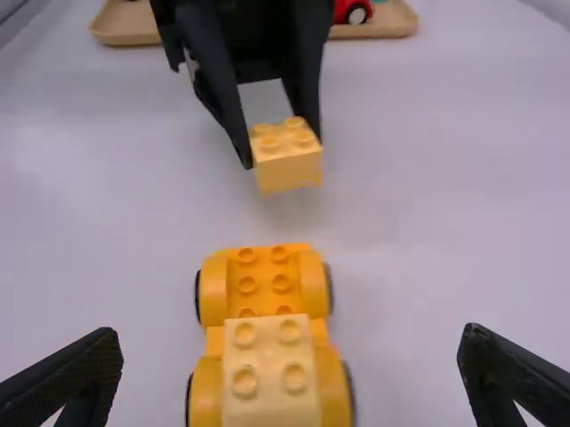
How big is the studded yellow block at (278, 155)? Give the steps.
Physical span ≈ 3.2 cm
Opposite edges: (254, 159), (321, 148)
Apparent span = √((321 - 254)² + (159 - 148)²) = 68 px
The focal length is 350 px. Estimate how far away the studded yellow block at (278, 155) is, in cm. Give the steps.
Distance = focal length × physical span / apparent span = 350 × 3.2 / 68 = 16.5 cm
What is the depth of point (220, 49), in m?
0.16
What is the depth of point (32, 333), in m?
0.17
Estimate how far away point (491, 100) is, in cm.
31.2
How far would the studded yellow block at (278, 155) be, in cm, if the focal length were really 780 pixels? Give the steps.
Distance = focal length × physical span / apparent span = 780 × 3.2 / 68 = 36.7 cm
